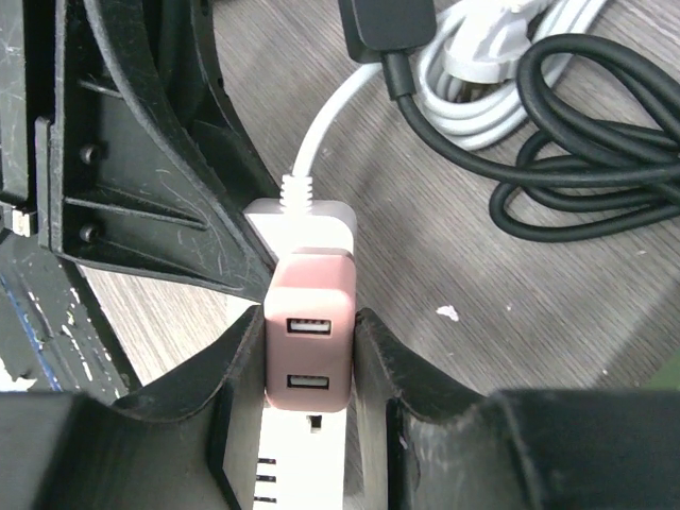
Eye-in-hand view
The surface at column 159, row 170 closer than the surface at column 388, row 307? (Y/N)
Y.
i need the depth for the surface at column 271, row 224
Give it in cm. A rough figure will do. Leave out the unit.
16
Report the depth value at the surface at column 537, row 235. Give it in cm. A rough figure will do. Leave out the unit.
20
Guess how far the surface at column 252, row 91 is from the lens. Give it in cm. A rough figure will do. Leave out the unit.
27
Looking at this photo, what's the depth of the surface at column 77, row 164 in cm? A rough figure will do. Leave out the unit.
15
